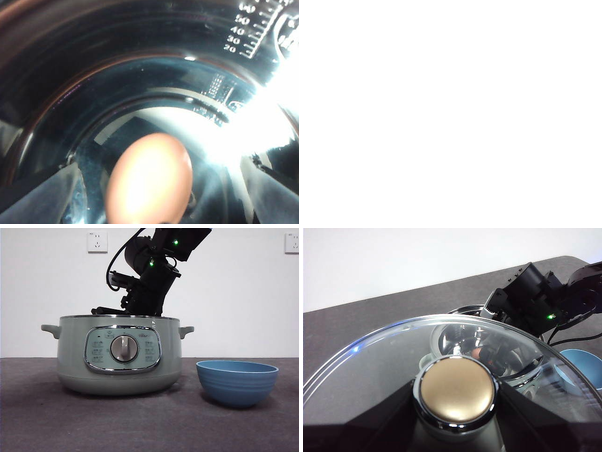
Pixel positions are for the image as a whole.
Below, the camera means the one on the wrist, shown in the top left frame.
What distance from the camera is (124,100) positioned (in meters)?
0.178

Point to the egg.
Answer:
[149,186]

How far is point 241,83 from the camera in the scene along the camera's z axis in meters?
0.153

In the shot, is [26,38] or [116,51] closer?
[26,38]

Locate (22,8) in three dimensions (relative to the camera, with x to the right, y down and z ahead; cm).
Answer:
(-5.4, -4.4, 10.5)

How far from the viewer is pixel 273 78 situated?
0.134 m

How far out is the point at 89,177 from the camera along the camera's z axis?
164mm

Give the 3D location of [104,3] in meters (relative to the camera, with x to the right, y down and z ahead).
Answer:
(-0.022, -0.052, 0.118)

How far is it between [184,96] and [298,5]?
93 mm

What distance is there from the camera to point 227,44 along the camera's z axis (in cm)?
13.7

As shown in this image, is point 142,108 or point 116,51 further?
point 142,108

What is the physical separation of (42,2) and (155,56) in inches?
2.83

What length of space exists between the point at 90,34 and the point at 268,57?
0.097m

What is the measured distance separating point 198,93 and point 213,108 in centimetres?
1.6

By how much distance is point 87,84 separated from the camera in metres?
0.161

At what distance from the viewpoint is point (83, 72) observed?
155 millimetres

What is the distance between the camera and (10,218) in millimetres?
81

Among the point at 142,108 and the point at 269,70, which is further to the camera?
the point at 142,108
